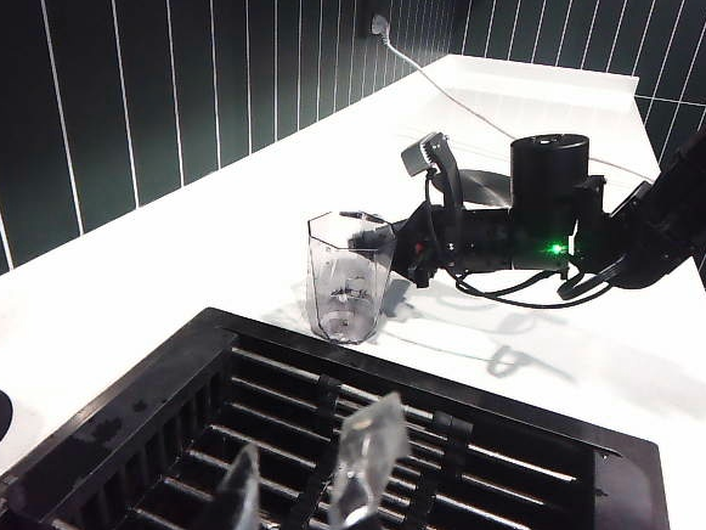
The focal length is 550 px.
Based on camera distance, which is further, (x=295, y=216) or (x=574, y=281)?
(x=295, y=216)

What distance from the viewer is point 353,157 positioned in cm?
99.2

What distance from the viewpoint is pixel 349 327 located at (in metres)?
0.50

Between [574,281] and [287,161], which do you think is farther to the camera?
[287,161]

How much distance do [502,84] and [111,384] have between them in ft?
5.16

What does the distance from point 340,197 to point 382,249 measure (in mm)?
354

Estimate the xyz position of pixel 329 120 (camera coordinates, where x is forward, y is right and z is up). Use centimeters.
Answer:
(100.7, -4.2, 26.4)

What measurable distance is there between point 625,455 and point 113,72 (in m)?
0.54

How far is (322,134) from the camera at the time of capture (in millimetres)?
957

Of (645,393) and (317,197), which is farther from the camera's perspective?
(317,197)

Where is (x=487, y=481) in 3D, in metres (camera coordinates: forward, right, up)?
(0.441, 0.107, -0.172)

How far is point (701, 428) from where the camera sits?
17.88 inches

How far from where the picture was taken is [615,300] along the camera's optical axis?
619 mm

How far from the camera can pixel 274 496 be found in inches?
17.18

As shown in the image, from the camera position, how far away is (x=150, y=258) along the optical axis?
0.60m

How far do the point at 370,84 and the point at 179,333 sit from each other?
842 millimetres

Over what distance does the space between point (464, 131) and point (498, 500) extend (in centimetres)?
90.4

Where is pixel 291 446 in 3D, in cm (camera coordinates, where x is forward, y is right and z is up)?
(47.7, -5.3, -15.7)

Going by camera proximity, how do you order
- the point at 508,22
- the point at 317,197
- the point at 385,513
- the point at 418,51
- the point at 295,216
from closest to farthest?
the point at 385,513, the point at 295,216, the point at 317,197, the point at 418,51, the point at 508,22

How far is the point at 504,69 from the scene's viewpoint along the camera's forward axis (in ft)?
5.84

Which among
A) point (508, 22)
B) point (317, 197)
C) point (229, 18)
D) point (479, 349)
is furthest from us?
point (508, 22)

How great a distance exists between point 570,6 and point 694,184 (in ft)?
5.06

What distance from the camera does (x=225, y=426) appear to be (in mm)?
489
